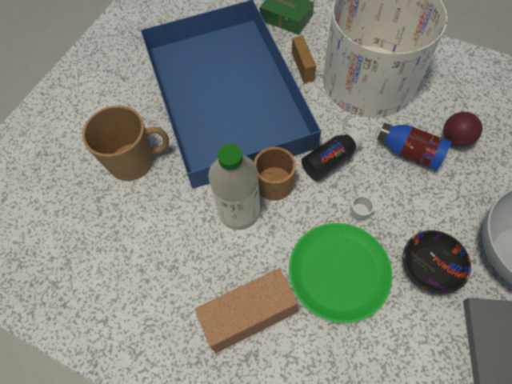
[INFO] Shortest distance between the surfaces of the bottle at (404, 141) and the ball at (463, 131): 0.3 inches
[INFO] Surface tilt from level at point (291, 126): 0 deg
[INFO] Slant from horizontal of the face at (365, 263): 0 deg
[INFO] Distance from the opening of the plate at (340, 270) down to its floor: 0.3 inches
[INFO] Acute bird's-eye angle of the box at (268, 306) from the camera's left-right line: 25 deg
